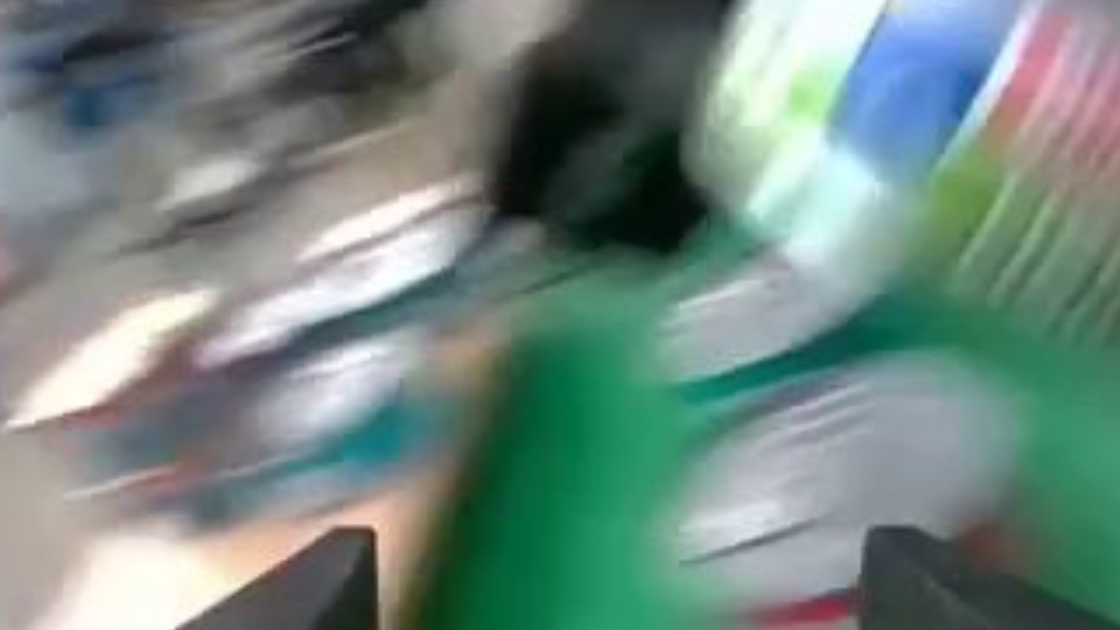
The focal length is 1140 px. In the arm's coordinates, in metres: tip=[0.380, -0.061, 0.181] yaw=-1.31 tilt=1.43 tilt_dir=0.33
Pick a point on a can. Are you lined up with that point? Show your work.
Can: at (1037, 120)
Where the gripper would land if lowered straight down: below the picture
Offset right in the picture ~ 0.052 m
Offset up in the picture ~ 0.017 m
Picture right, in the arm's axes = (cos(yaw), sin(yaw)) = (cos(-1.31), sin(-1.31)) = (0.258, -0.966)
Picture up, in the arm's axes = (-sin(yaw), cos(yaw)) = (0.966, 0.258)
Move = offset right * picture right + offset up * picture up = 0.052 * (0.258, -0.966) + 0.017 * (0.966, 0.258) = (0.030, -0.046) m
Goal = tip + move = (0.380, -0.061) + (0.030, -0.046) = (0.410, -0.107) m
Distance to move = sqrt(0.030**2 + (-0.046)**2) = 0.055 m
Lined up (within 0.02 m)? 0.055 >= 0.02, so no
